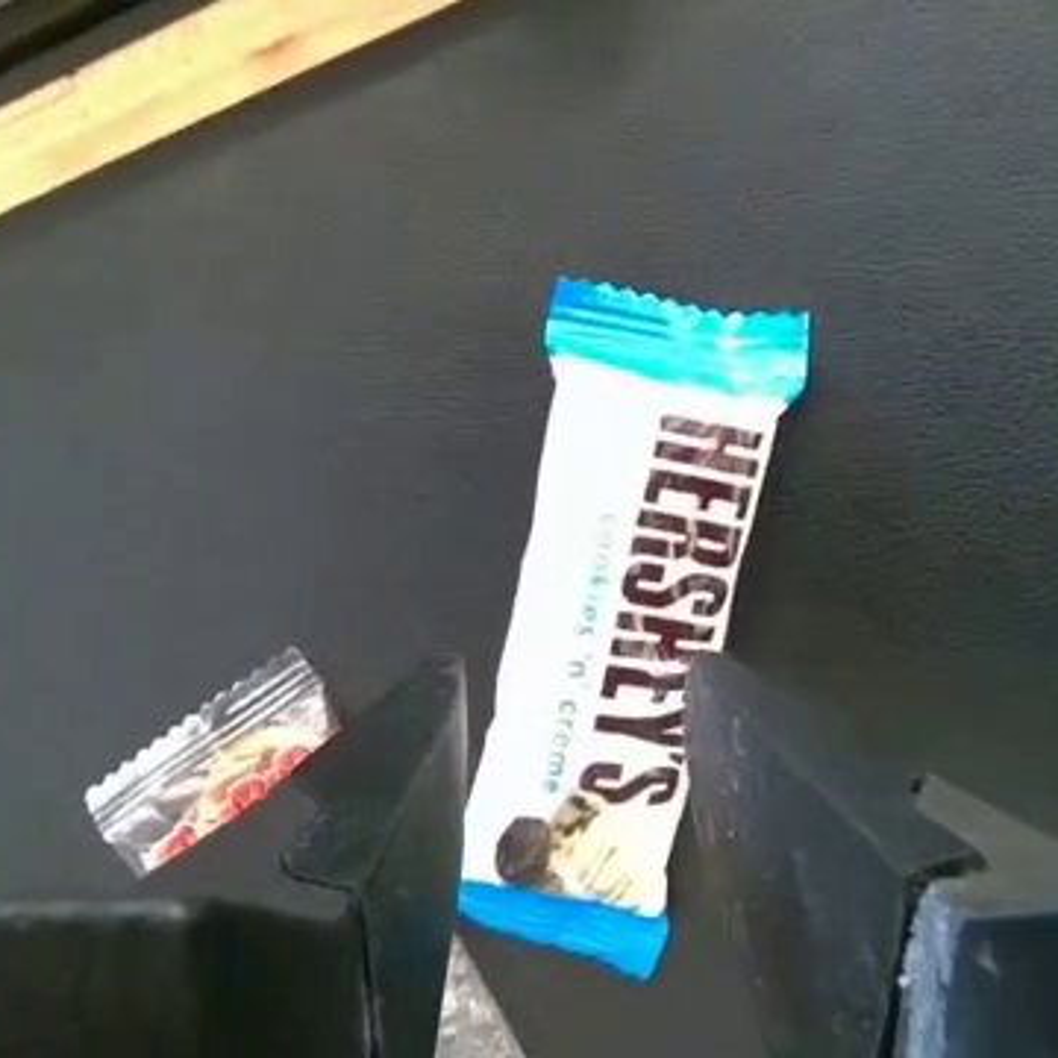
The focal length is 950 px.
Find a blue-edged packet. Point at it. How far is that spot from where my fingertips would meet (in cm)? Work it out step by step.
Where the fingertips would meet: at (589, 691), depth ~ 10.9 cm
Blue-edged packet: at (677, 371), depth ~ 12.3 cm
Forward = object depth - fingertip depth = 12.3 - 10.9 = 1.4 cm
Right of the fingertips ~ 1.3 cm
Down from the fingertips ~ -3.9 cm
Total distance = sqrt(forward**2 + right**2 + down**2) = sqrt(1.4**2 + 1.3**2 + (-3.9)**2) = 4.3 cm
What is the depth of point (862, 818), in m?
0.067
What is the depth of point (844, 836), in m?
0.067
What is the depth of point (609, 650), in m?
0.126
